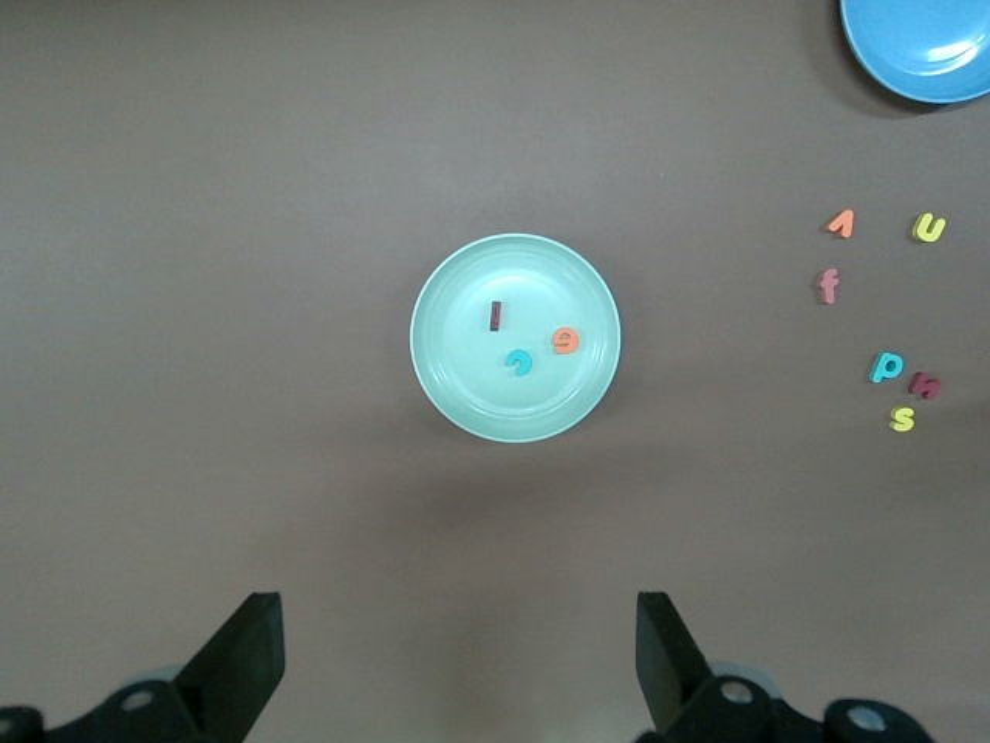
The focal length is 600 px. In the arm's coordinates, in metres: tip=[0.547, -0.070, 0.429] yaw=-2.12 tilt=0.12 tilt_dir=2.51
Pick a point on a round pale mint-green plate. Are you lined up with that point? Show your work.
Round pale mint-green plate: pixel (500, 383)
Where the gripper would land: (493, 351)
Error right in the picture ≈ 0.006 m
Error up in the picture ≈ -0.030 m
Picture right, in the arm's axes = (cos(yaw), sin(yaw)) = (cos(-2.12), sin(-2.12)) = (-0.522, -0.853)
Picture up, in the arm's axes = (-sin(yaw), cos(yaw)) = (0.853, -0.522)
Move = error right × picture right + error up × picture up = 0.006 × (-0.522, -0.853) + (-0.030) × (0.853, -0.522) = (-0.029, 0.011) m
Goal = tip + move = (0.547, -0.070) + (-0.029, 0.011) = (0.518, -0.059) m
Length of the move = √((-0.029)² + 0.011²) = 0.031 m
Lined up (within 0.02 m)? 0.031 ≥ 0.02, so no
